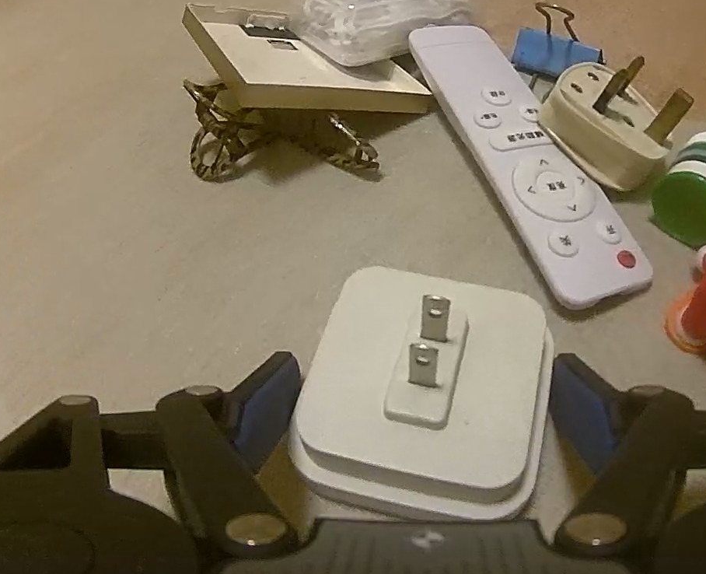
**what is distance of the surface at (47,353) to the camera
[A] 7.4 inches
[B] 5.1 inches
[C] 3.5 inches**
[A]

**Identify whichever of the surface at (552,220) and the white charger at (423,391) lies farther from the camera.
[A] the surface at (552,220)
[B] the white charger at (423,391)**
[A]

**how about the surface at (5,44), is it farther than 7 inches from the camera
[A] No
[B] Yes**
[B]

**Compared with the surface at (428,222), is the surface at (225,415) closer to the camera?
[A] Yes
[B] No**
[A]

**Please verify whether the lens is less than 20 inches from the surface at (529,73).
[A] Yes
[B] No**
[A]

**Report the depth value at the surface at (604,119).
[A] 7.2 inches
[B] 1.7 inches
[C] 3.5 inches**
[A]

